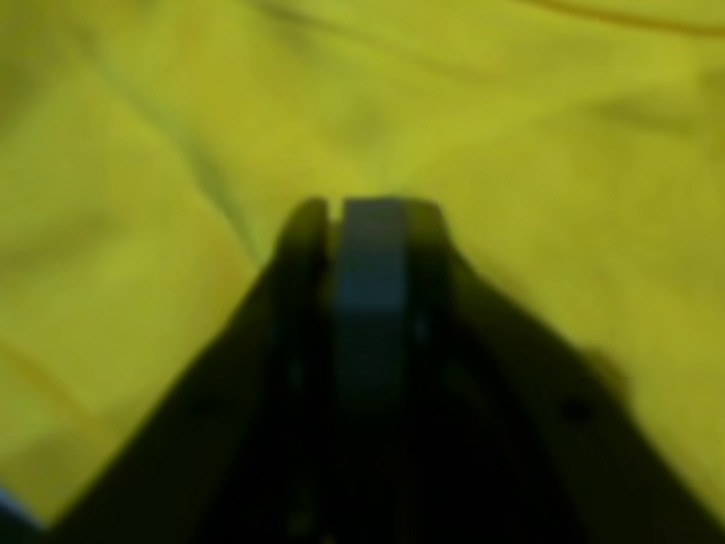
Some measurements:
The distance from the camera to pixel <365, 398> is nine centimetres.
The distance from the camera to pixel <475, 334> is nine centimetres.
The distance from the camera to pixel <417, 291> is ten centimetres.
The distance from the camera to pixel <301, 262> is eleven centimetres.
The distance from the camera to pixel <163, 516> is seven centimetres.
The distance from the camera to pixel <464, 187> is fifteen centimetres.
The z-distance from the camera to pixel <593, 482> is seven centimetres.
